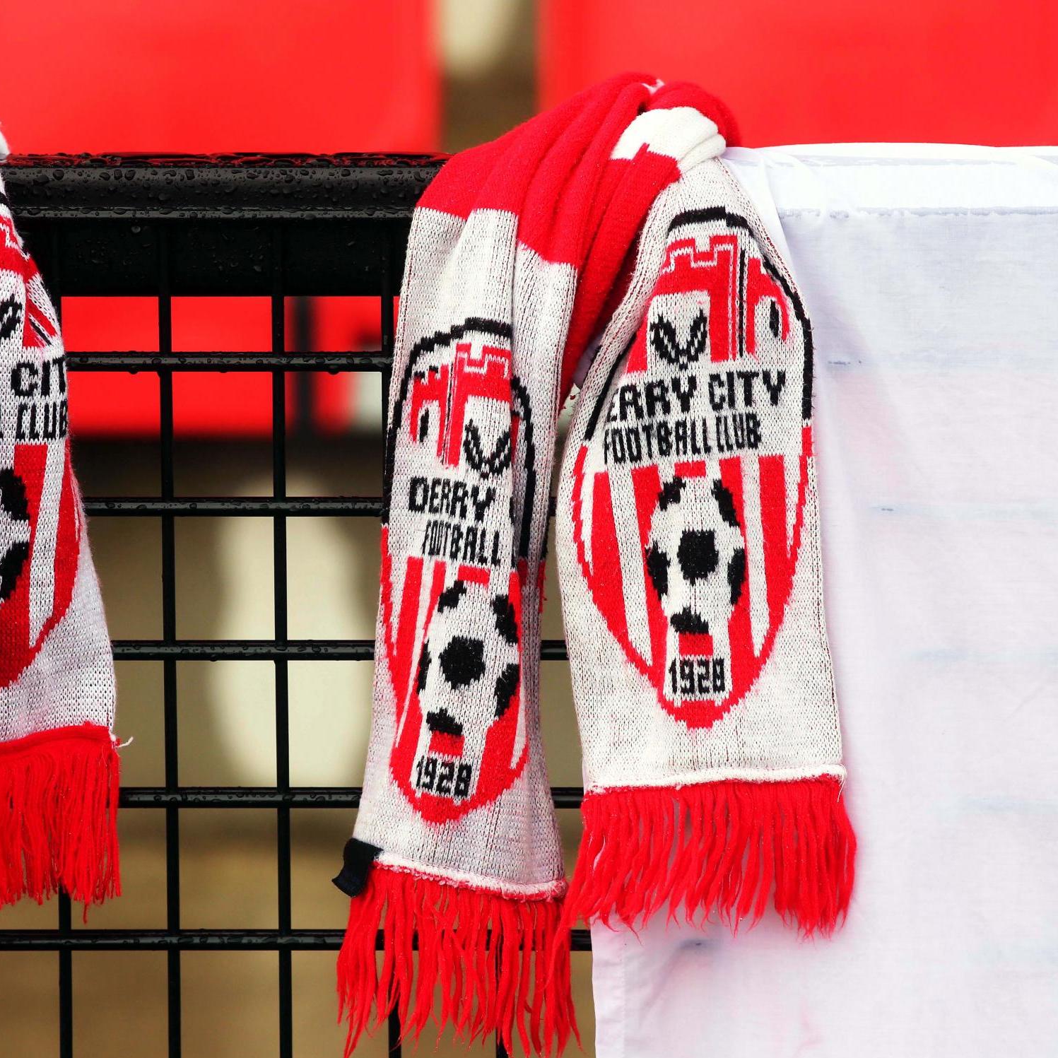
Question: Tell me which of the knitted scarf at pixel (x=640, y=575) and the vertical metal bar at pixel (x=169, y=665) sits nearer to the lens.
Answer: The knitted scarf sits closer.

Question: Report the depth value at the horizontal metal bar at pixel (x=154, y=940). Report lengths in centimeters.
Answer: About 105.9 cm from the camera.

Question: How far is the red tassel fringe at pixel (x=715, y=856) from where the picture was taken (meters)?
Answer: I'd estimate 0.893 m.

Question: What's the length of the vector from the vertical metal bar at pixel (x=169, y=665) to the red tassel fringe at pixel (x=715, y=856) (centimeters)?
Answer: About 39.4 cm apart.

